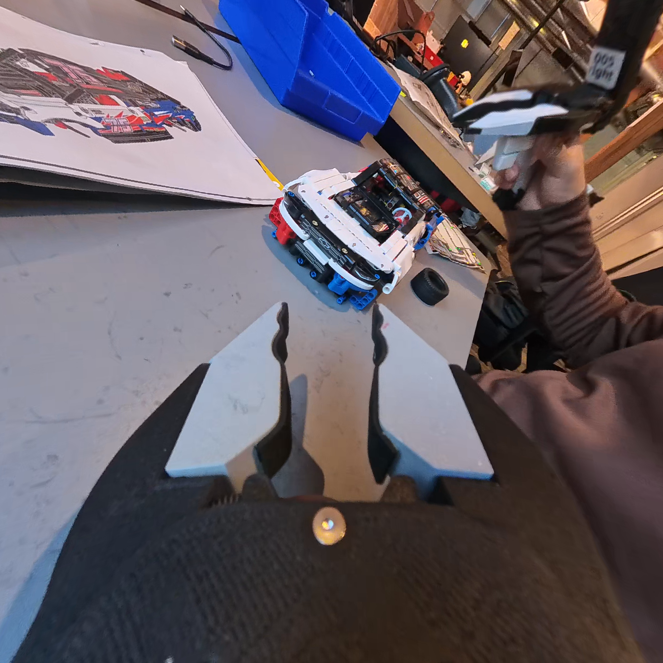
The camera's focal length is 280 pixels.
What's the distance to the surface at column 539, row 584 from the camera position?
0.044 meters
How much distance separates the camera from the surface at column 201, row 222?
0.207 meters
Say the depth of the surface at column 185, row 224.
0.197 meters
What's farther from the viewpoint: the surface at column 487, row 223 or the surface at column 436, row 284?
the surface at column 487, row 223
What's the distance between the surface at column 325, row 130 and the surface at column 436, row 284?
0.340 meters
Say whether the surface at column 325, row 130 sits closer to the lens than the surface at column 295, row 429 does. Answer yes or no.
no
